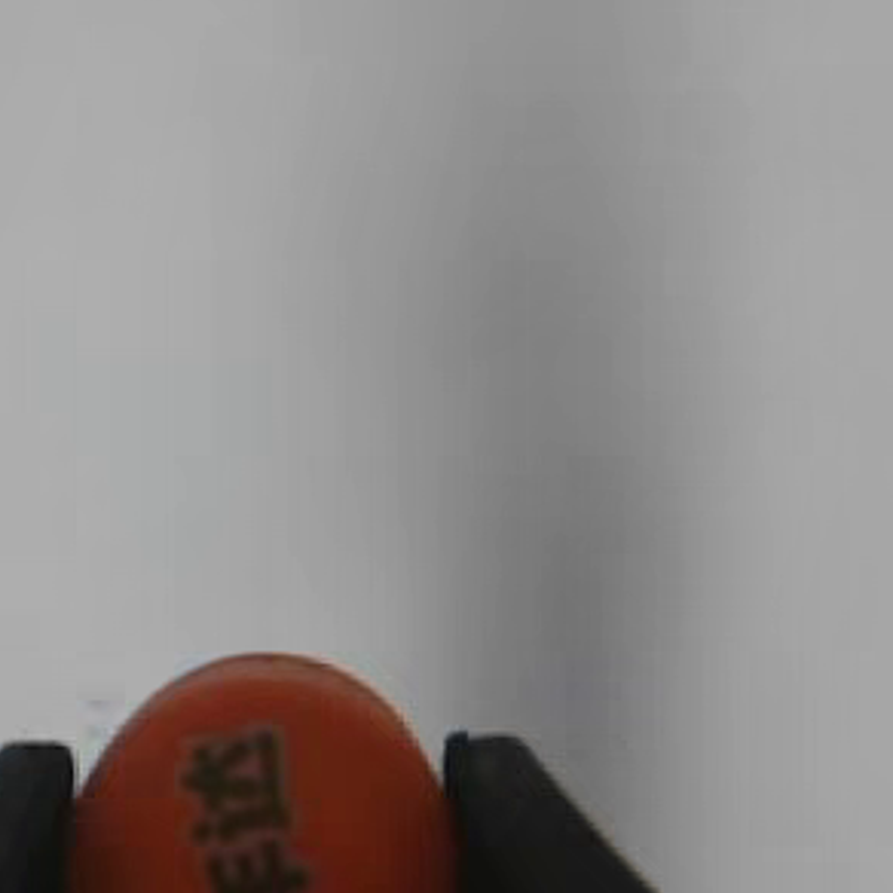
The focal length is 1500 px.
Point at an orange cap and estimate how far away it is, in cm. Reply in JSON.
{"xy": [261, 860], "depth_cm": 10.1}
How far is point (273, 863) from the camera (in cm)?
10.1
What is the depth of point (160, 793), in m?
0.103
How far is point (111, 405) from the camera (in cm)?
41.4
